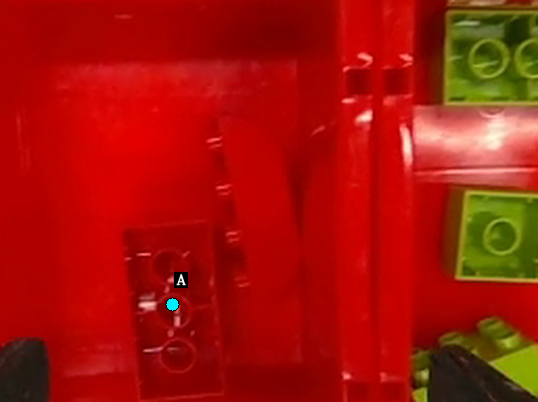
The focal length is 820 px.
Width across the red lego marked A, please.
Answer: I'd say 3.1 cm.
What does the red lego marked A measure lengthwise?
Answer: About 6.2 cm.
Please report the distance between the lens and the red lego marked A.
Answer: Somewhere near 29.8 cm.
